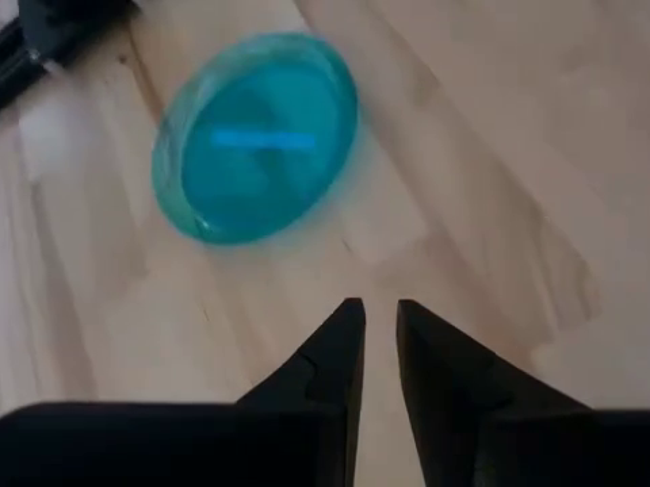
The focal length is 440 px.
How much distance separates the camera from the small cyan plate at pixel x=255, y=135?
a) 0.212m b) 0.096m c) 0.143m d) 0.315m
d
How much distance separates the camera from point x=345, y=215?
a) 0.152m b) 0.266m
b
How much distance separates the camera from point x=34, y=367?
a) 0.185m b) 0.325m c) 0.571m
b
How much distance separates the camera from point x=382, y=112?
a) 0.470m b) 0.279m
b
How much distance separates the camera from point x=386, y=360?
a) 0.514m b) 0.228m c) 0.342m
b
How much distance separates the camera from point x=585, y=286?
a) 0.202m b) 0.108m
a
